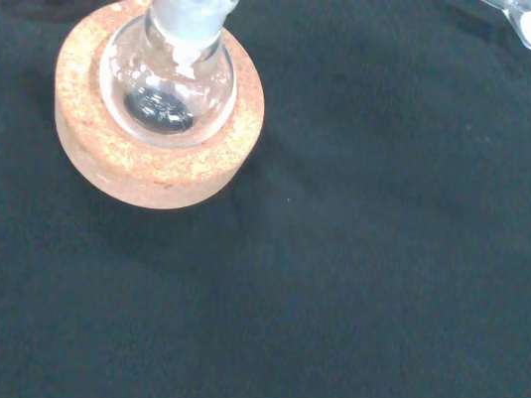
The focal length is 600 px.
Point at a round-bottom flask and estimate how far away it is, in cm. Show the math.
Position in the image: (168, 80)
Edges: (100, 71), (234, 74)
Size in the image = √((234 − 100)² + (74 − 71)²) = 134 px
Actual size ≈ 4.9 cm
Depth = focal length × actual size / size in the image = 600 × 4.9 / 134 = 21.9 cm
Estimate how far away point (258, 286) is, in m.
0.254
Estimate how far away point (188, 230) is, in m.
0.249
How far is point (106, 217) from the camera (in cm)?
23.9
